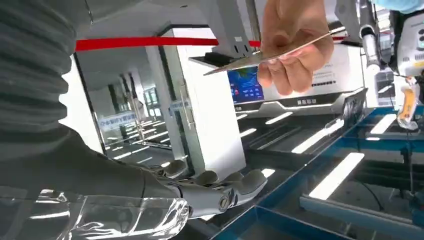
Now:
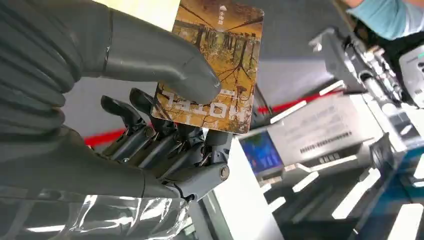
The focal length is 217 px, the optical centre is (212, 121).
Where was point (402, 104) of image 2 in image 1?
[386, 68]
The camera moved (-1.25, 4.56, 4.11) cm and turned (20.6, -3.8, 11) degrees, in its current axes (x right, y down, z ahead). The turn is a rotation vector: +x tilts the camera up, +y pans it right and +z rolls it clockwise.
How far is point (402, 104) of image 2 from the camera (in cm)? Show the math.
In image 1: (386, 68)
Lens distortion: small
Without the rotation = (386, 68) rotated by (-20.6, 3.8, -11) degrees = (395, 112)
Shift in y = 112 - 104 = 8 px, too small to triangulate
Estimated depth ≈ 144.5 cm
